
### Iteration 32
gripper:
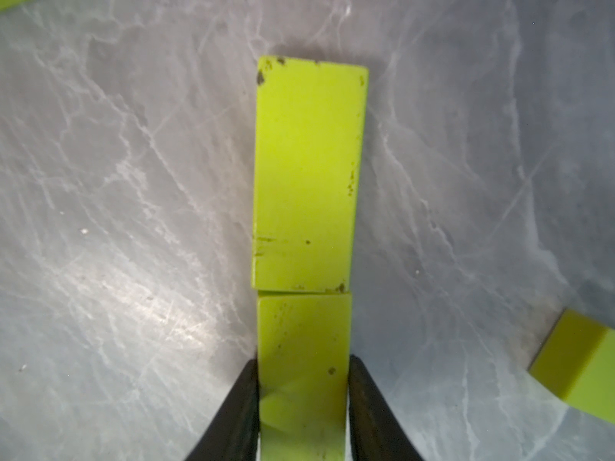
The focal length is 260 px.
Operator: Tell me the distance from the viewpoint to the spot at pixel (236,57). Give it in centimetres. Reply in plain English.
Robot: It's about 7.9 cm away.

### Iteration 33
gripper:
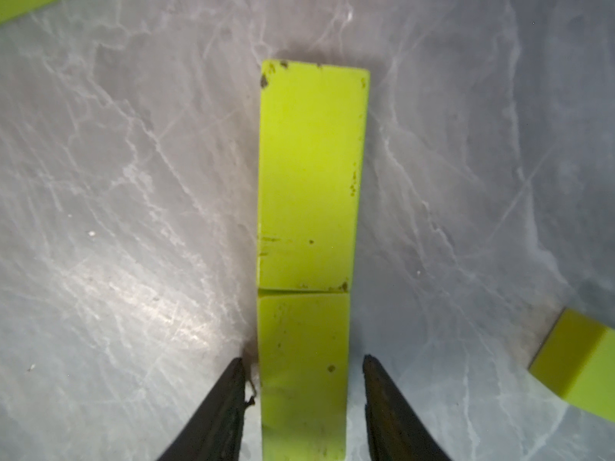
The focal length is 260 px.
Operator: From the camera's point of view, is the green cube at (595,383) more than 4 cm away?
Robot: Yes.

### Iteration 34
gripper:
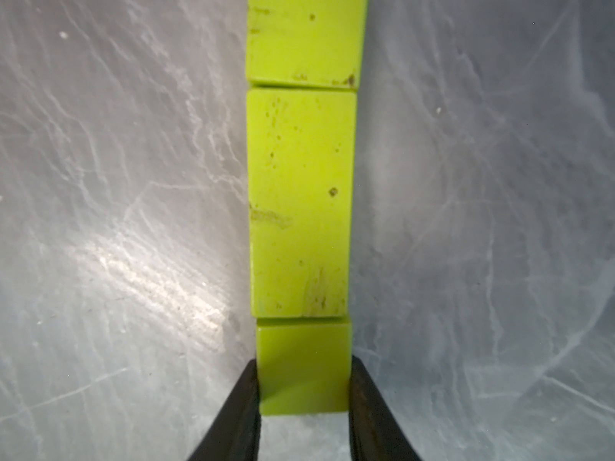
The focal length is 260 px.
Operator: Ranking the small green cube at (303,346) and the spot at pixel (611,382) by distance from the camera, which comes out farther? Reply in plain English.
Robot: I think the spot at pixel (611,382).
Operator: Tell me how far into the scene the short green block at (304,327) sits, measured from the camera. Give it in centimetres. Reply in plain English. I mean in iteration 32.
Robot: About 8.2 cm from the camera.

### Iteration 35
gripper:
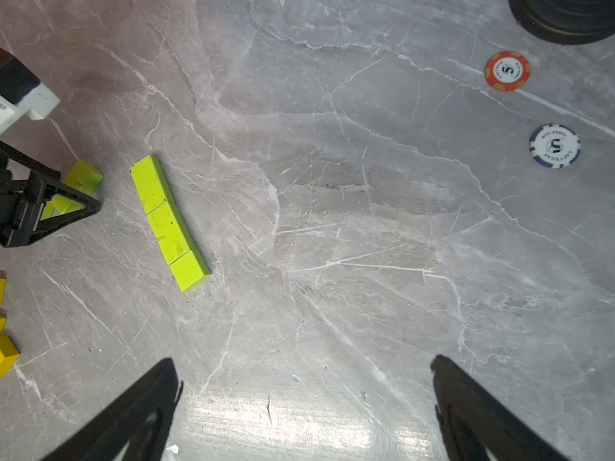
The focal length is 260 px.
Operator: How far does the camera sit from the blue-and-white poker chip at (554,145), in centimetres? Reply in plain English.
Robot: Roughly 24.2 cm.

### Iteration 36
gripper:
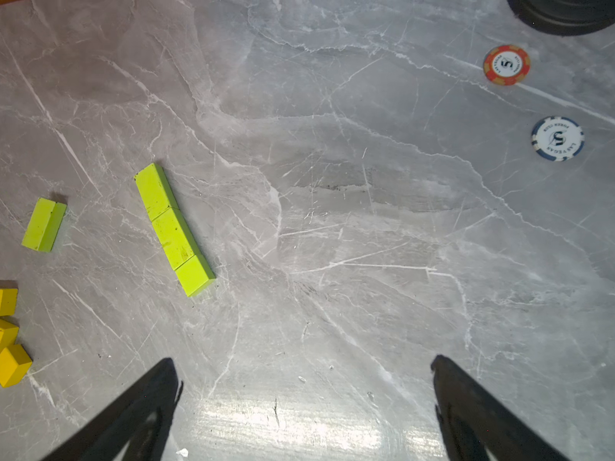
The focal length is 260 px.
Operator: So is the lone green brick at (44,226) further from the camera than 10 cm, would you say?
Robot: Yes.

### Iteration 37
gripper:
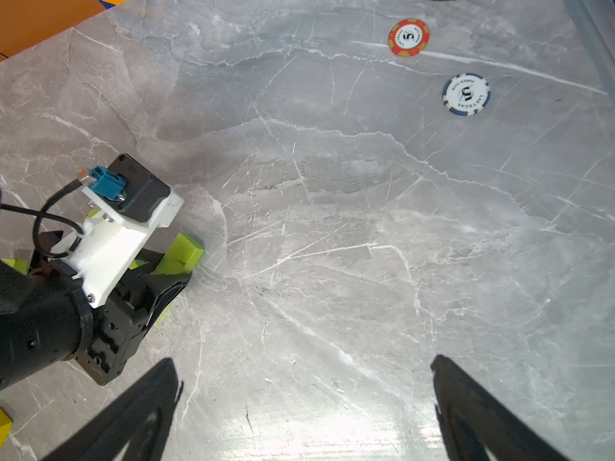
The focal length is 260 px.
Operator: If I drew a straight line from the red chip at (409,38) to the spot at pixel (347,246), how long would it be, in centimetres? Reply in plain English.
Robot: My estimate is 21.4 cm.
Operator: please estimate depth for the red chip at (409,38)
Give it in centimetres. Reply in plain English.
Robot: It's 26.9 cm away.
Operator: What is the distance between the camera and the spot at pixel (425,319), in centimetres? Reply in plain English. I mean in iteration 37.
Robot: 22.9 cm from the camera.
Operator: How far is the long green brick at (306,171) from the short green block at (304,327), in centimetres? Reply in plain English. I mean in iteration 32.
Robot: Just about 4.5 cm.
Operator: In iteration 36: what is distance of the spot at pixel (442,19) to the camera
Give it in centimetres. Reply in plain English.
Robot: About 28.0 cm from the camera.
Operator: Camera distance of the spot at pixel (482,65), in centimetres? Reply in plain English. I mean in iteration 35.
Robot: 26.7 cm, roughly.
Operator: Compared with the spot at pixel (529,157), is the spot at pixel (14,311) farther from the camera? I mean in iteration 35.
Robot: Yes.
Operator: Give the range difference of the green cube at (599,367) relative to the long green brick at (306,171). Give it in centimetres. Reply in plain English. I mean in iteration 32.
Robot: 2.1 cm, approximately.
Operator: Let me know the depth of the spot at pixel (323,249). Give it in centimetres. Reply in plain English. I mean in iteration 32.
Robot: The spot at pixel (323,249) sits about 7.8 cm away.
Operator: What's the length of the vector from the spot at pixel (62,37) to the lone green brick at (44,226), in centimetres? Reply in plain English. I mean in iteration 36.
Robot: It comes to 28.4 cm.
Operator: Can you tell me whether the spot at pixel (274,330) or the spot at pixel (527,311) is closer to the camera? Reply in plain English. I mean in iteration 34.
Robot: It's the spot at pixel (274,330).
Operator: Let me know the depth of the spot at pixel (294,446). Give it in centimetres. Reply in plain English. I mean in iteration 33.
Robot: Roughly 8.9 cm.
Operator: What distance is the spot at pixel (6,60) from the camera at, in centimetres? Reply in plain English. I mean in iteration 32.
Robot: I'd estimate 7.4 cm.
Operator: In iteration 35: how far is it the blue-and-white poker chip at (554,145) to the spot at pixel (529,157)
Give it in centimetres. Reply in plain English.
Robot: Best guess: 2.2 cm.
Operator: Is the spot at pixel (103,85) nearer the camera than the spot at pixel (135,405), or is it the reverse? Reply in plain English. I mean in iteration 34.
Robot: The spot at pixel (103,85), by the look of it.
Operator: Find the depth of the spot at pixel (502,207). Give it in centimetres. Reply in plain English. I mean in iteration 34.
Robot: The depth is 9.1 cm.
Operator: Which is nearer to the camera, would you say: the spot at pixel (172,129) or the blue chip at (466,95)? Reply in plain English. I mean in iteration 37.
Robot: The blue chip at (466,95) is the nearer one.
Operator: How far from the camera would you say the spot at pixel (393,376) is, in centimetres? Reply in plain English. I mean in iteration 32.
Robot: Around 10.6 cm.
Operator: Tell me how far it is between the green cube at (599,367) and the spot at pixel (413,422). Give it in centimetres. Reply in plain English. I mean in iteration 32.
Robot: Roughly 6.9 cm.
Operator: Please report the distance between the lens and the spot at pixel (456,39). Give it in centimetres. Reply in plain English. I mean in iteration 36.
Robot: 27.4 cm or so.
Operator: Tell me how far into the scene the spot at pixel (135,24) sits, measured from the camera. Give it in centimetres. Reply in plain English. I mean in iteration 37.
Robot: Depth: 36.9 cm.
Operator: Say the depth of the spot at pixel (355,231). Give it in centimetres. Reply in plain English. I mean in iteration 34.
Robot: The depth is 9.0 cm.
